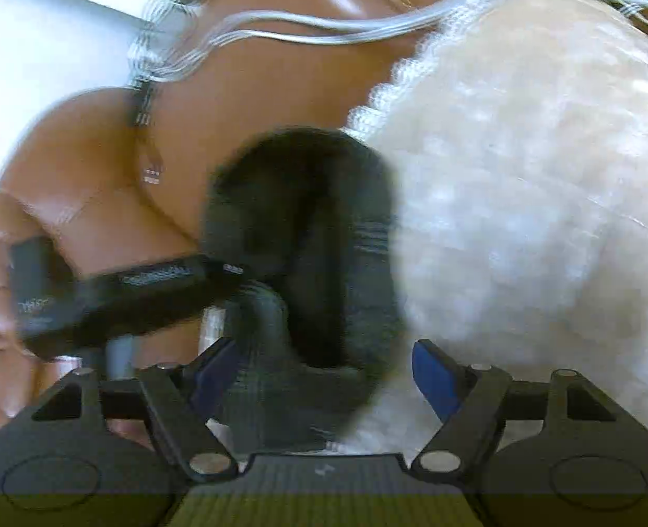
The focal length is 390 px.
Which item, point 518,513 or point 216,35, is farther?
point 216,35

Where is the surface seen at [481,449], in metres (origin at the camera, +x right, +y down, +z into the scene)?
(0.029, 0.034, 0.061)

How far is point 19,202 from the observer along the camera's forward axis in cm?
54.8

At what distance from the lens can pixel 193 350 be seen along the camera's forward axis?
0.481m

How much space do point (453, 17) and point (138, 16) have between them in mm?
1464

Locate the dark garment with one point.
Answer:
(302, 250)

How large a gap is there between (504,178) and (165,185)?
49.6 cm

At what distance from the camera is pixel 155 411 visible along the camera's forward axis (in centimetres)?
7.1

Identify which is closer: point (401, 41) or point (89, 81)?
point (401, 41)

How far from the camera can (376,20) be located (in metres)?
0.262

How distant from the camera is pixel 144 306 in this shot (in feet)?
0.634

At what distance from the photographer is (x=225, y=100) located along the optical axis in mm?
382

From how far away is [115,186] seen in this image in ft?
1.940

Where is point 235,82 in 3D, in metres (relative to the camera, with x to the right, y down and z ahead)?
(-0.091, -0.186, 0.362)

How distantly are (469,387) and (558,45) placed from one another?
146 millimetres

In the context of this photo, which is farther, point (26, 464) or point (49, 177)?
point (49, 177)

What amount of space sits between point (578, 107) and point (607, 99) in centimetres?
1.3

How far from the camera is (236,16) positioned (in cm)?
33.2
